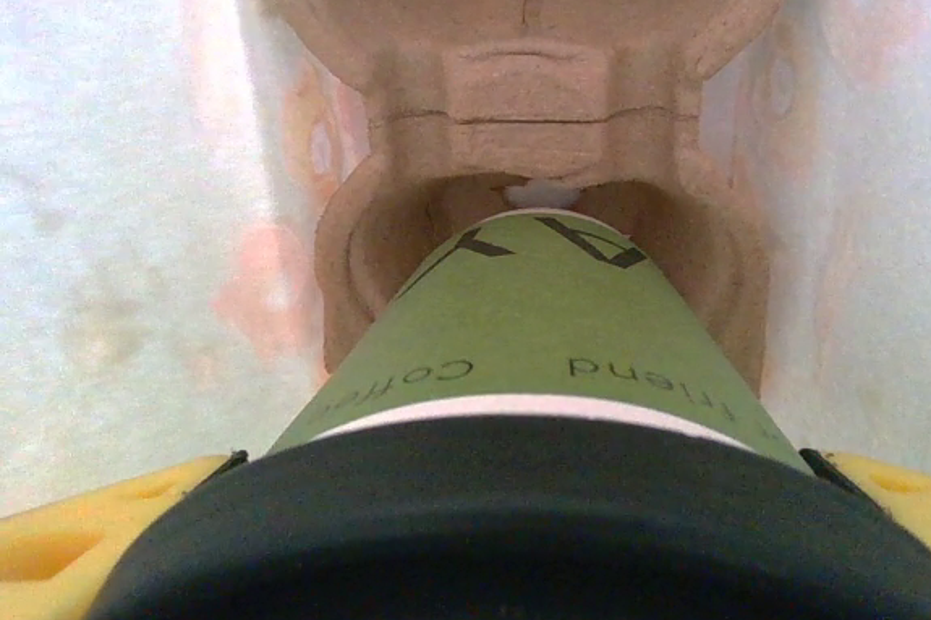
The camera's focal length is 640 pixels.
What side-to-side motion aligns the claw with the brown pulp cup carrier at pixel [494, 83]? 5 mm to the left
How far in the gripper's pointing direction does the brown pulp cup carrier at pixel [494, 83] lie beyond the fingertips? 66 mm
How far is the fingertip position from the black lid at pixel [497, 525]? 43 mm
need the TCP aimed at the brown pulp cup carrier at pixel [494, 83], camera frame up or down? up
